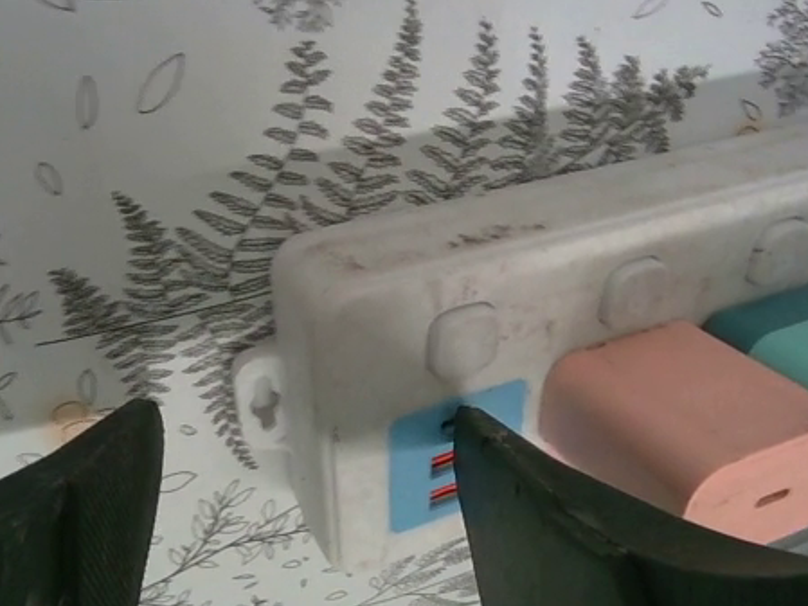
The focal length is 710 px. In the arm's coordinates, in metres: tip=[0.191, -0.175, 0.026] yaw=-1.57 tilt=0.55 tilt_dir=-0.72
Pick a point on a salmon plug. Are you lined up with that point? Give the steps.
Salmon plug: pixel (693, 428)
Spot straight below the gripper: (305, 417)
Offset right in the image ≈ 0.060 m
Offset up in the image ≈ 0.009 m
Image right, in the arm's axes = (cos(yaw), sin(yaw)) = (cos(-1.57), sin(-1.57)) = (0.001, -1.000)
Image up, in the arm's axes = (-sin(yaw), cos(yaw)) = (1.000, 0.001)
Move = offset right × image right + offset up × image up = 0.060 × (0.001, -1.000) + 0.009 × (1.000, 0.001) = (0.009, -0.060) m
Target = tip + move = (0.191, -0.175) + (0.009, -0.060) = (0.200, -0.235) m
Length of the move = √(0.009² + (-0.060)²) = 0.061 m
Lined up (within 0.02 m)? 0.061 ≥ 0.02, so no
